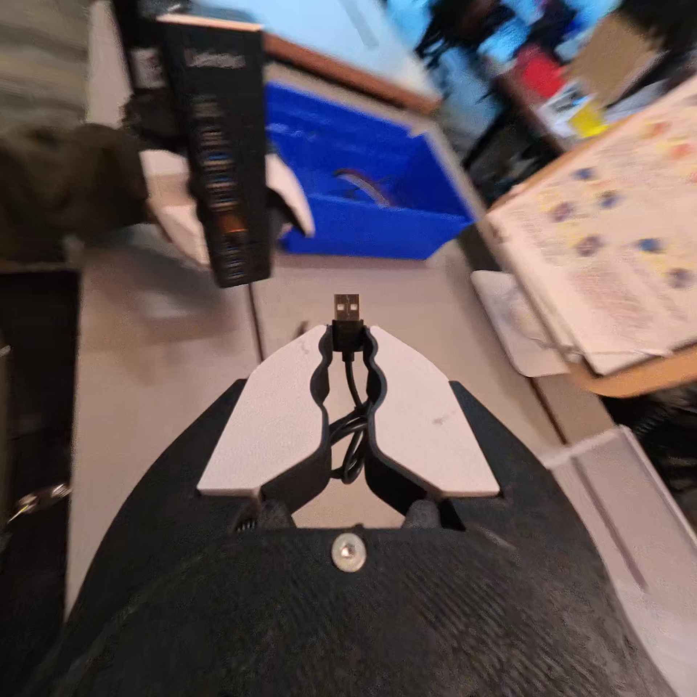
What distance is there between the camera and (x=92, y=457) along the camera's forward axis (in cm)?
22.8

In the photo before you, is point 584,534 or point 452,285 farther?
point 452,285

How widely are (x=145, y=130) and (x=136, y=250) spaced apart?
0.507 feet

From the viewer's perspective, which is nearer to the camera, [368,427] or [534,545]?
[534,545]

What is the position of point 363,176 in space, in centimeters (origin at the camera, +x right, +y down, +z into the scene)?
(2.5, -29.0, 49.4)

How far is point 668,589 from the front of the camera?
0.342 m

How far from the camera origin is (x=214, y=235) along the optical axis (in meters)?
0.211

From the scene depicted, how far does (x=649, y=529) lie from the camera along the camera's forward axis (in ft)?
1.156

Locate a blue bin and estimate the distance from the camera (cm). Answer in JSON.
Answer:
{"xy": [377, 226], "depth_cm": 39.6}

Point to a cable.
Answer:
(352, 426)

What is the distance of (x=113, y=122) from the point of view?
0.378 m

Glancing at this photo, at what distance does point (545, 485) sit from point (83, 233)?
35.6 centimetres

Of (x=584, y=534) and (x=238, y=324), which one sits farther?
(x=238, y=324)

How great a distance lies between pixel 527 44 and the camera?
334.7 centimetres

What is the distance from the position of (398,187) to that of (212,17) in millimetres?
503

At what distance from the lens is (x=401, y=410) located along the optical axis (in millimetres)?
83

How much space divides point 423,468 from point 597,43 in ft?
7.614

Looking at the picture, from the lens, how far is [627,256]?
375mm

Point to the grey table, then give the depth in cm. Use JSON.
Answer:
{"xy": [169, 358], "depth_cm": 28.3}

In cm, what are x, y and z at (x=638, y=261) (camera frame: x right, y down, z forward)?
(36.6, -10.9, 36.9)
